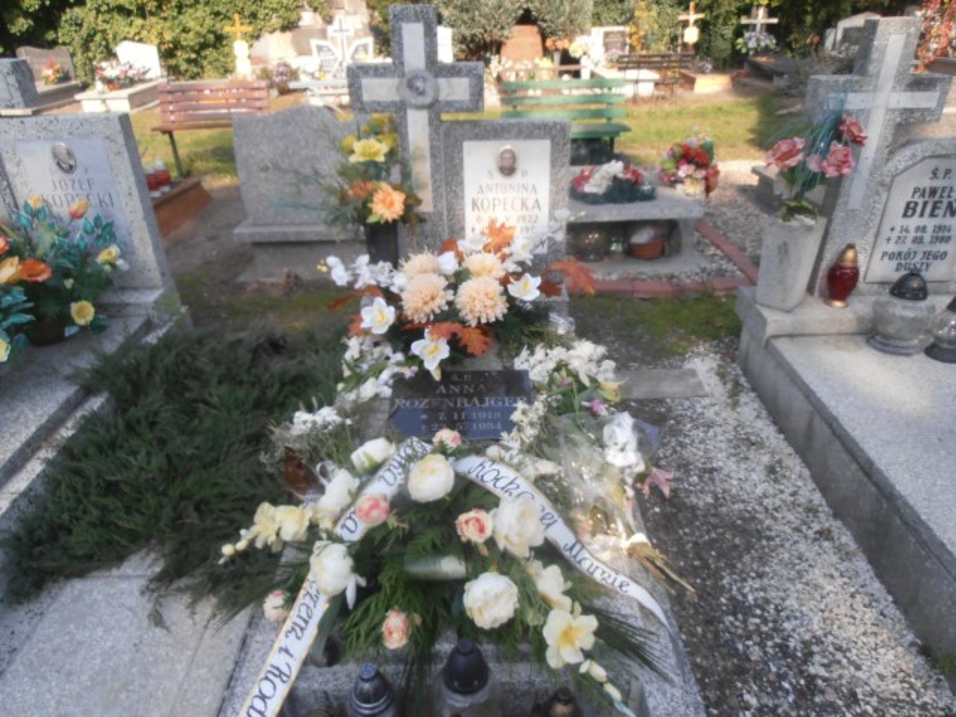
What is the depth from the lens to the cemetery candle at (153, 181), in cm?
509.9
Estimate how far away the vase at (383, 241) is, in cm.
295.5
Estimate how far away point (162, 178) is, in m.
4.675
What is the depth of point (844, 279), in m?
2.482
